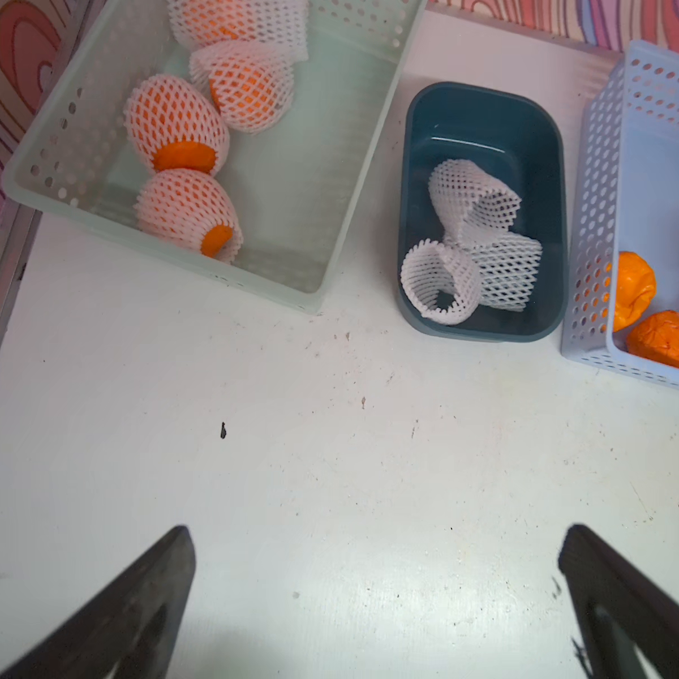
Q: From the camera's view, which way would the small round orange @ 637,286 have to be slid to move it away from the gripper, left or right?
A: right
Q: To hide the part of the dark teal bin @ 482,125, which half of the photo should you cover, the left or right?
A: right
